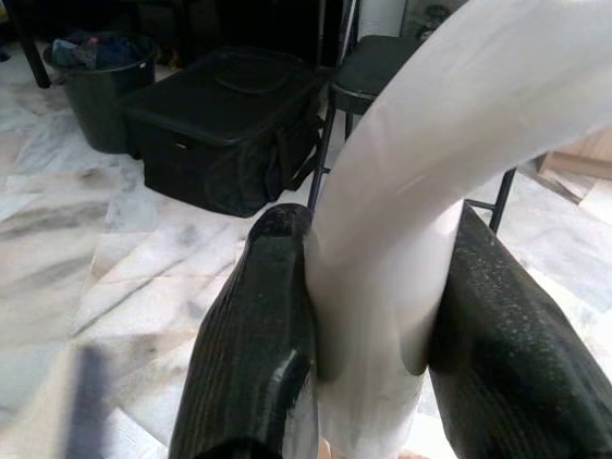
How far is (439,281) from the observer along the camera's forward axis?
0.065 m

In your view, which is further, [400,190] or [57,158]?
[57,158]

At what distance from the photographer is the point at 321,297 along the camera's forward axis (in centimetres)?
6.7

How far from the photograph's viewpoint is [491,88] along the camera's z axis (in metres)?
0.077

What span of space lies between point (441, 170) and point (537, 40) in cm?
2.7

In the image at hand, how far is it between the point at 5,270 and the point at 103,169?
371 mm

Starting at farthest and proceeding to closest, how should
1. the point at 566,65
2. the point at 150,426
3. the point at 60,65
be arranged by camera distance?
1. the point at 60,65
2. the point at 150,426
3. the point at 566,65

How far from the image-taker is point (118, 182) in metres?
1.158

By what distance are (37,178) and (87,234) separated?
0.283 metres

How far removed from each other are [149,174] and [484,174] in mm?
1112

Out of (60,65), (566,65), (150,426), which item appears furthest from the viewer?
(60,65)

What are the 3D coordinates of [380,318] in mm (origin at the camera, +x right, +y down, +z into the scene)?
(11, 13, 65)

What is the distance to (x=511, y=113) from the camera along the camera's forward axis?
76 millimetres

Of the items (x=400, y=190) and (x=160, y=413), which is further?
(x=160, y=413)

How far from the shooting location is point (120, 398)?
762 millimetres

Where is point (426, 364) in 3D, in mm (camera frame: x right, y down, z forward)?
(22, 24, 78)

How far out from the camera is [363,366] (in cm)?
7.3

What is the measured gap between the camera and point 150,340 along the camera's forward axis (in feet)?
2.749

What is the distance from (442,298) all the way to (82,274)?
39.52 inches

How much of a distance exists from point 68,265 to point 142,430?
0.418 meters

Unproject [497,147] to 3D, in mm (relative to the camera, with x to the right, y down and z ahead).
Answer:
(35, -15, 80)

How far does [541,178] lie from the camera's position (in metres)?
1.263
